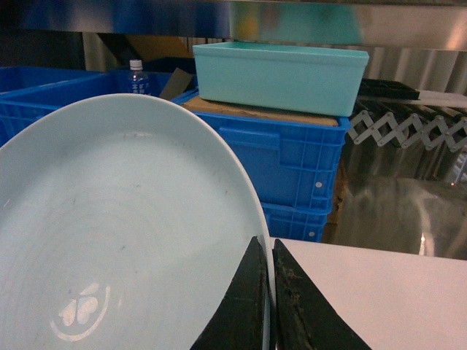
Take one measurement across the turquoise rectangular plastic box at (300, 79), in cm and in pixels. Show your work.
Actual size ≈ 29.9 cm
Edges: (197, 71), (359, 84)
Size in the image = √((359 − 197)² + (84 − 71)²) = 163 px
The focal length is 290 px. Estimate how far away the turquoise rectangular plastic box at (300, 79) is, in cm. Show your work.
Distance from the camera = focal length × actual size ÷ size in the image = 290 × 29.9 ÷ 163 = 53.2 cm
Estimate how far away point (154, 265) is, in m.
0.121
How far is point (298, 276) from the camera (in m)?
0.079
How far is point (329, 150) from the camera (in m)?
0.485
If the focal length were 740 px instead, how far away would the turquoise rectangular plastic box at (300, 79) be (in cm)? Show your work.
Distance from the camera = focal length × actual size ÷ size in the image = 740 × 29.9 ÷ 163 = 135.7 cm
